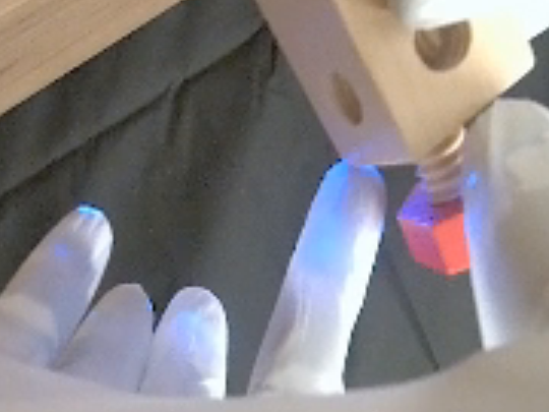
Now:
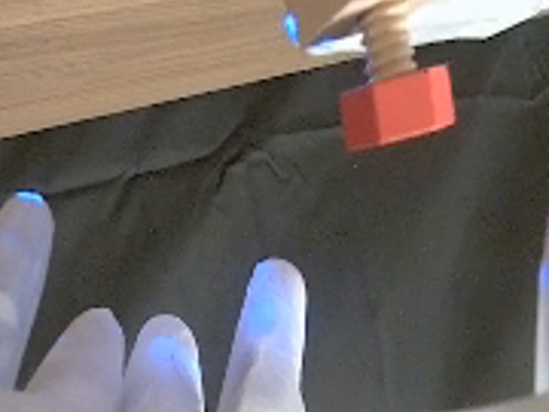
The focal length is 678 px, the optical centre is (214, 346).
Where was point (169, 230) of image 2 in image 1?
[230, 132]
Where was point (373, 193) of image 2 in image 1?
hidden
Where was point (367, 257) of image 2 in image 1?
hidden
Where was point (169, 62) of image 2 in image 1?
out of view
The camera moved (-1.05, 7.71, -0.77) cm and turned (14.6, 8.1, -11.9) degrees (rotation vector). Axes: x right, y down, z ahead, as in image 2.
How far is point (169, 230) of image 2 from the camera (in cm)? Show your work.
Match in image 1: (230, 132)
Lens distortion: small, but non-square pixels can throw off triangulation
Depth ≈ 62.0 cm
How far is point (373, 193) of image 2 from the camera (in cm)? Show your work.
Match in image 1: hidden, so can't triangulate
Depth ≈ 69.8 cm
